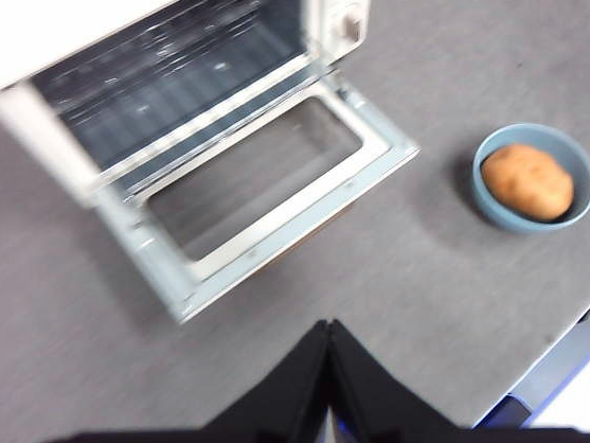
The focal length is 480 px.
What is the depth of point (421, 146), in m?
0.558
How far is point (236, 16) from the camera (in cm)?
57.8
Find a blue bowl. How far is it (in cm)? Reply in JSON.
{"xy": [544, 138], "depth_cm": 51.2}
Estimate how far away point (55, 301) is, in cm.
47.2
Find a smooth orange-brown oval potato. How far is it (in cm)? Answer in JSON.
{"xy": [523, 175], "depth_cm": 48.0}
